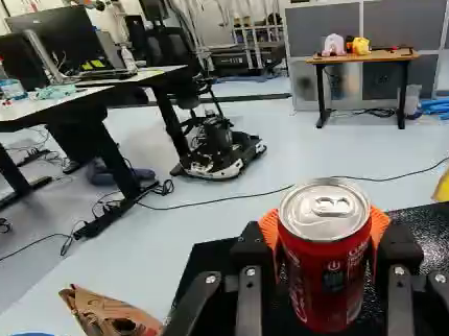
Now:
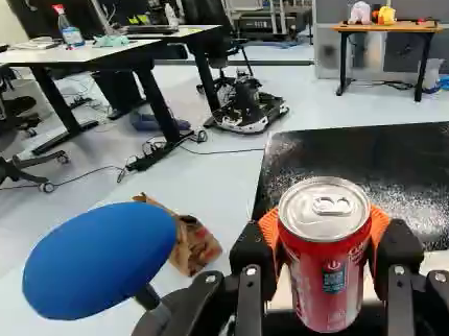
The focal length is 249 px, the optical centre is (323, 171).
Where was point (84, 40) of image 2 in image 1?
[26, 92]
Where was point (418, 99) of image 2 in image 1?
[402, 126]
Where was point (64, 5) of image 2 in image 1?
[1, 56]
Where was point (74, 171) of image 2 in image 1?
[14, 243]
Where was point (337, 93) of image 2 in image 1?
[318, 126]
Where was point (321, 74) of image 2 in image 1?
[299, 106]
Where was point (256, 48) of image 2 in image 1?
[232, 84]
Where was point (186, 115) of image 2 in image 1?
[152, 162]
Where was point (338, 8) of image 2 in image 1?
[312, 41]
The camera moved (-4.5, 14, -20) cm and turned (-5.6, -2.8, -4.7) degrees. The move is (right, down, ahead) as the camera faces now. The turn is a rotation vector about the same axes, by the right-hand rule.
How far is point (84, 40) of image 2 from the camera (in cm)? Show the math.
Match in image 1: (26, 92)
Lens distortion: too large to triangulate
Depth by eye ≈ 159.8 cm
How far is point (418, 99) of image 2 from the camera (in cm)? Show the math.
Match in image 1: (402, 126)
Lens distortion: small
Without the rotation = (402, 126) rotated by (5.6, 2.8, 4.7) degrees = (422, 107)
Parallax in y = 107 − 99 = 8 px, too small to triangulate
Depth by eye ≈ 270.4 cm
